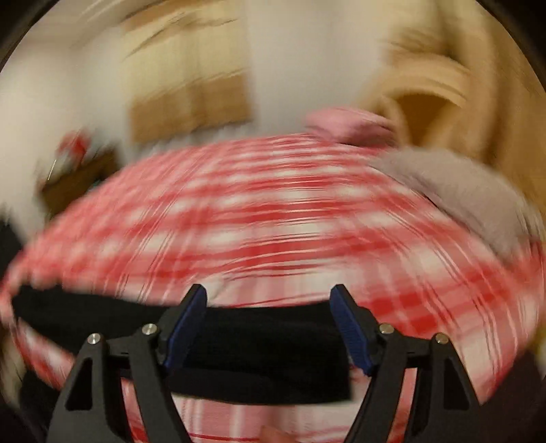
**Say the depth of the surface at x=417, y=285. A rough figure will do. Write numbers in words.**
twenty-two centimetres

**Can you tell me whether the surface at x=128, y=151 or the surface at x=179, y=218 is closer to the camera?**
the surface at x=179, y=218

**Depth to the surface at x=316, y=361, please. A rough figure will do. Write numbers in words.**
seventeen centimetres

**What's the camera's distance to the surface at x=404, y=332? A rough figure will do. Write numbers in words.**
sixteen centimetres

